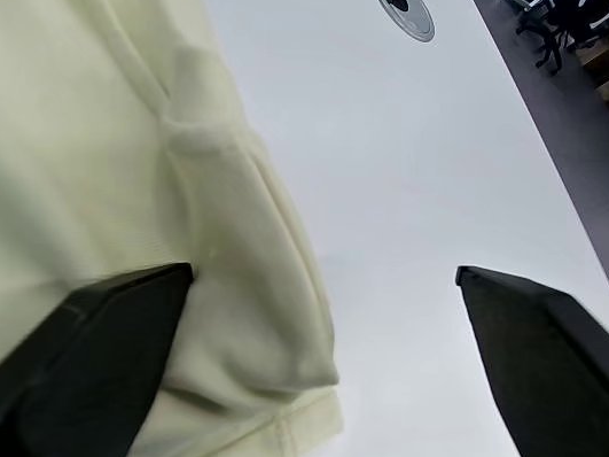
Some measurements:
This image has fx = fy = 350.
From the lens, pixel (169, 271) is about 0.084m away.
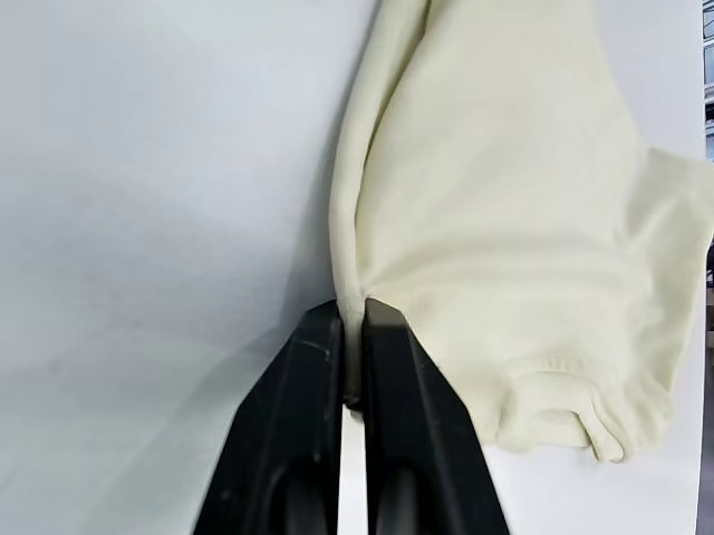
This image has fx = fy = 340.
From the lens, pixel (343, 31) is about 0.091m away.
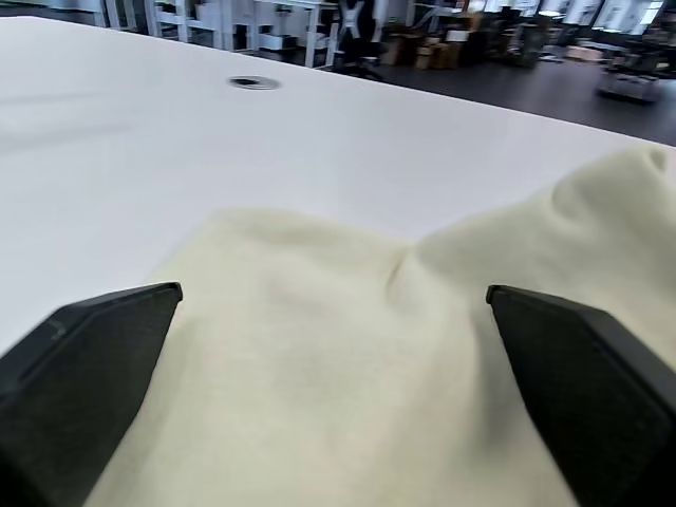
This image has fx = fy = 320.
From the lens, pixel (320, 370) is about 0.090m away.
